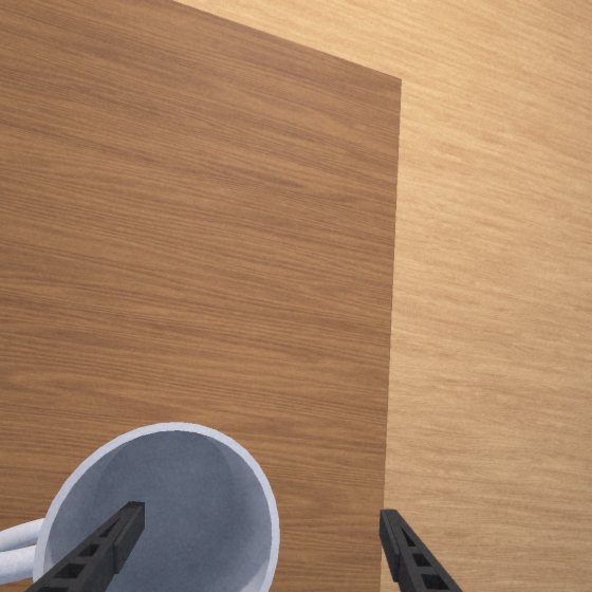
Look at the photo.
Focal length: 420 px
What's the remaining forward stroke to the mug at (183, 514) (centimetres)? 7.2
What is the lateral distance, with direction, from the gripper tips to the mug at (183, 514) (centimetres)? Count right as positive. -5.1
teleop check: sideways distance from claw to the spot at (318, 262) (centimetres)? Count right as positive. 3.0
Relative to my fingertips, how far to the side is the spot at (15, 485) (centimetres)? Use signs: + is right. -13.7
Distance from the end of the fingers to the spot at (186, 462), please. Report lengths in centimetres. 9.8
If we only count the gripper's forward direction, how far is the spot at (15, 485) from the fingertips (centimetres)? 5.9
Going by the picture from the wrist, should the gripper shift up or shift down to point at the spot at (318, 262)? up
